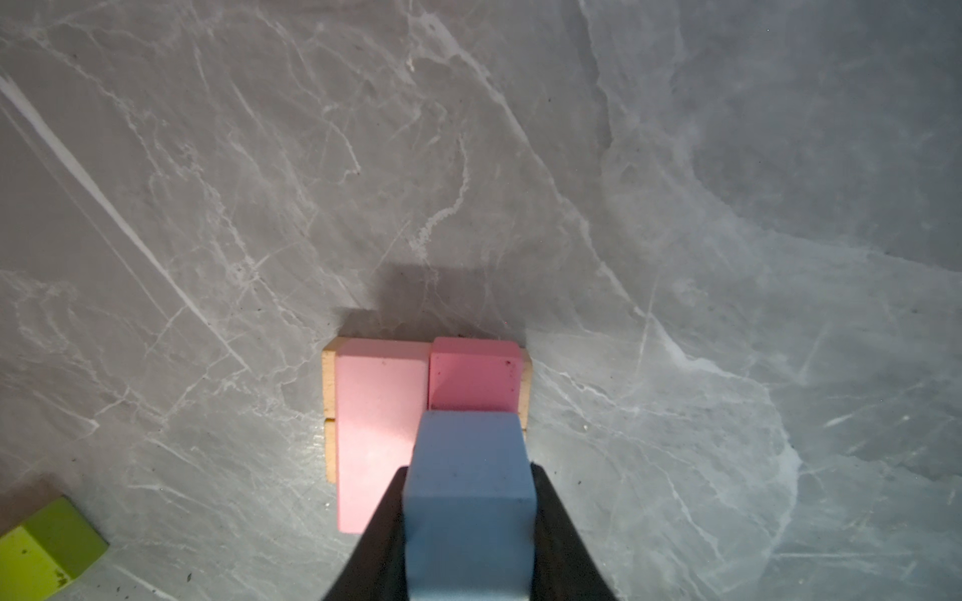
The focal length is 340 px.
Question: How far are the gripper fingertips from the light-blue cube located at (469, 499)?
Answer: 2.2cm

